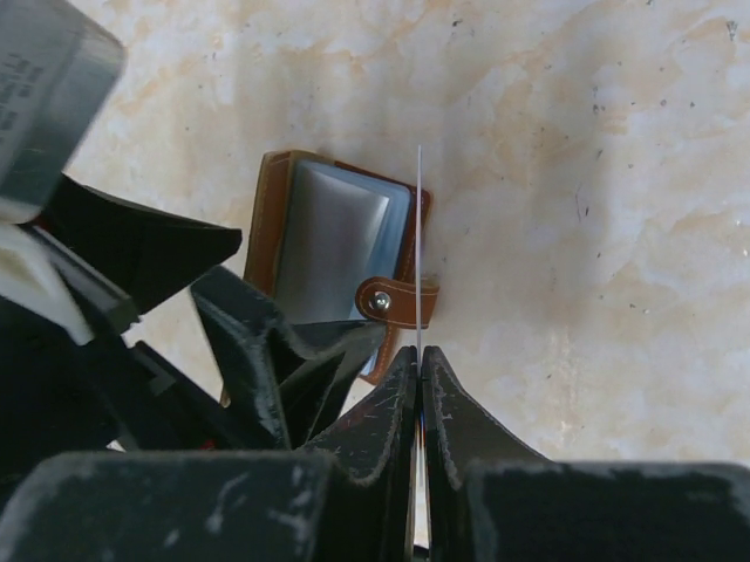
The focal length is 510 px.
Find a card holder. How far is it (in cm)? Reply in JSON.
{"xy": [381, 297], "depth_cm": 22.8}
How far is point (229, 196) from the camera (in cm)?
29.2
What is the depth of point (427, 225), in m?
0.242
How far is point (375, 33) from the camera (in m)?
0.238
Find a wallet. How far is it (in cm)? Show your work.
Pixel: (329, 260)
Edge pixels: (247, 253), (413, 279)
Size in pixels = sqrt((413 - 247)^2 + (279 - 253)^2) = 168 px
Real size: about 8.0 cm
Depth = focal length * real size / size in pixels = 510 * 8.0 / 168 = 24.3 cm
